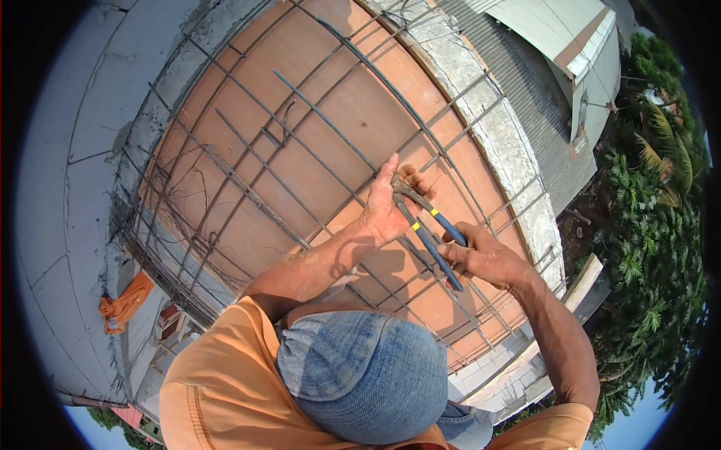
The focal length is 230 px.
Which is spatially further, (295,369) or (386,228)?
(386,228)

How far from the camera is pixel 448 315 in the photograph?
0.574 m

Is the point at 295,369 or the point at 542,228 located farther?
the point at 542,228

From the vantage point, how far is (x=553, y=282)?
57.0cm

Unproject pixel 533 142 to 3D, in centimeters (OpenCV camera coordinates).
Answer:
(406.9, -205.7, 432.0)

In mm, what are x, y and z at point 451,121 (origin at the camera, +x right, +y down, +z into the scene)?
(156, -194, 379)

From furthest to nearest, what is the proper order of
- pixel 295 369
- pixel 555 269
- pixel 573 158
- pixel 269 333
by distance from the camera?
pixel 573 158 > pixel 555 269 > pixel 269 333 > pixel 295 369

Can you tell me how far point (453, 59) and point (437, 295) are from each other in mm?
527

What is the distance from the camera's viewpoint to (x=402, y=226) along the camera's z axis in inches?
13.49

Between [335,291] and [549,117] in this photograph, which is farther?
[549,117]

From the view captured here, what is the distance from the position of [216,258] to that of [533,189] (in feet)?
2.428

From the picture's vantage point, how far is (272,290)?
299 millimetres

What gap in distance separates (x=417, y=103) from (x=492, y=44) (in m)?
5.523

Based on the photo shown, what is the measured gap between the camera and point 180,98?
0.309 meters

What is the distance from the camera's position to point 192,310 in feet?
1.814

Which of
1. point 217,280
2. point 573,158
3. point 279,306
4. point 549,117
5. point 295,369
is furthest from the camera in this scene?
point 573,158

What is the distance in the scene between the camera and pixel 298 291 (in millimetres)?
312

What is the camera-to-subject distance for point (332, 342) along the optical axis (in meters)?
0.155

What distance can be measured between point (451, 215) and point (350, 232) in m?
0.244

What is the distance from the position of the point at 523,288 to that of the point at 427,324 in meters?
0.392

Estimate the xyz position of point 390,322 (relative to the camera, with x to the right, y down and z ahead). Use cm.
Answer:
(1.6, 7.2, 15.9)

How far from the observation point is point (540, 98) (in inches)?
144.69

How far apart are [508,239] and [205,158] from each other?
69.9cm
